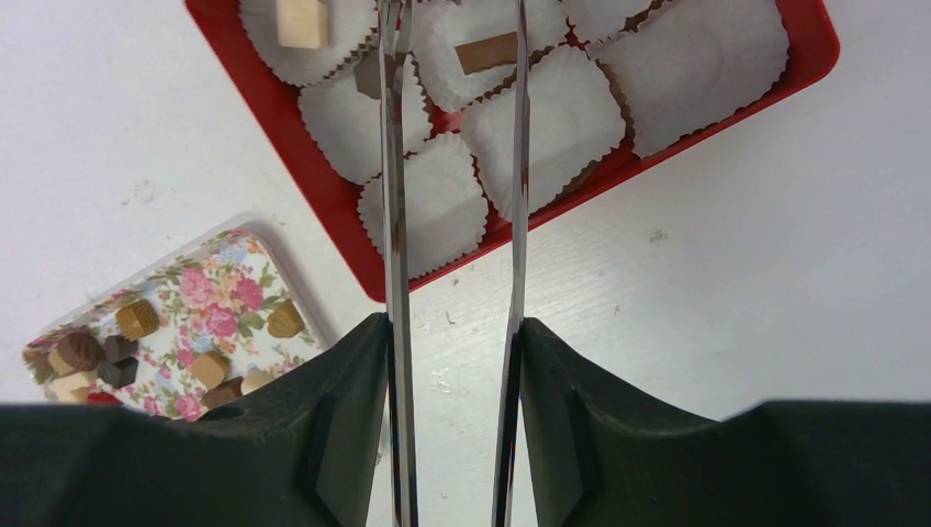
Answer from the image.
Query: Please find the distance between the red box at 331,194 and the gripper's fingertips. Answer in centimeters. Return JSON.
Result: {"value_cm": 16.6}
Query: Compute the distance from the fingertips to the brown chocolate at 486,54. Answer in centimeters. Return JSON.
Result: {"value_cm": 17.4}
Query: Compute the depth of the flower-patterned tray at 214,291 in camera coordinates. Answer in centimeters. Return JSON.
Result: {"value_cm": 37.0}
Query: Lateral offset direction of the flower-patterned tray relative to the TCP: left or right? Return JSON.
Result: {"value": "left"}
